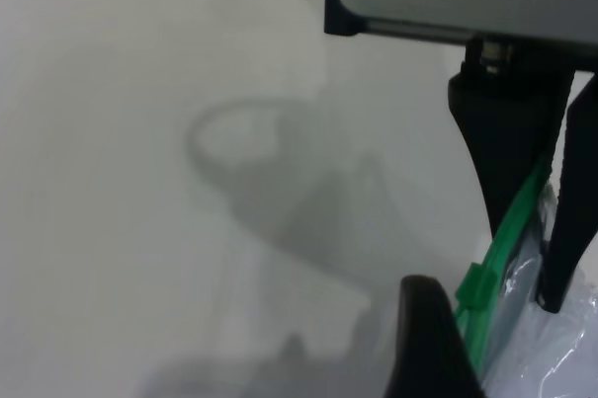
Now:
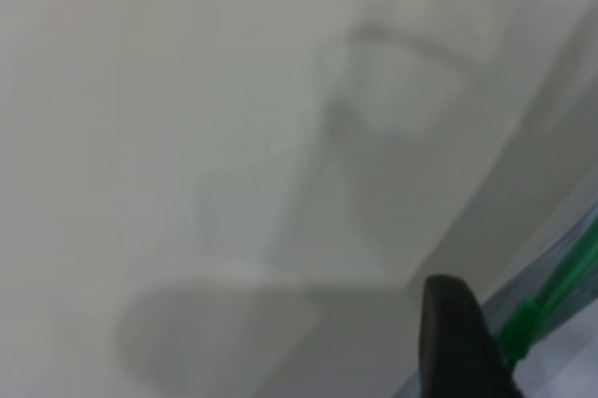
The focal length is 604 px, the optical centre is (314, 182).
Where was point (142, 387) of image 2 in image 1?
out of view
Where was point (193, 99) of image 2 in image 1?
[2, 363]
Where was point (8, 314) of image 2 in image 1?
out of view
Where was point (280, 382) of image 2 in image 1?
out of view
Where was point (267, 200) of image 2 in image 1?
out of view
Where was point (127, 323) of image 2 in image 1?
out of view
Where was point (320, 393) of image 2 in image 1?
out of view
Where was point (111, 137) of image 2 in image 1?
out of view
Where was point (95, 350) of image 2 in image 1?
out of view
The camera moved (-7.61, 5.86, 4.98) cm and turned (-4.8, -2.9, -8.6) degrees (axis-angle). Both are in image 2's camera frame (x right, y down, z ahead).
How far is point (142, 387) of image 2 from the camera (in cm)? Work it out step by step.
Same point in image 1: out of view, so can't triangulate
Estimated depth ≈ 17.6 cm
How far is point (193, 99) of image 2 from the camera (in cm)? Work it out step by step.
Same point in image 1: (2, 363)
Lens distortion: small
Without the rotation = (2, 363) rotated by (4.8, 2.9, 8.6) degrees = (26, 262)
Disparity in x = 26 - 193 = -167 px
Pixels from centre = 26 - 314 = -288 px
Depth = (focal length * move right - pixels from centre * move ahead) / disparity = (604 * (-7.61) - (-288) * 4.98) / (-167) = (-4596.44 - (-1434.24)) / (-167) = -3162.2 / (-167) = 18.9 cm
